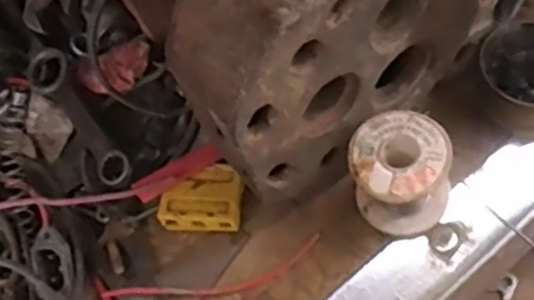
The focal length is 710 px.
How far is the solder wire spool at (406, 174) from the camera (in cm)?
40.3
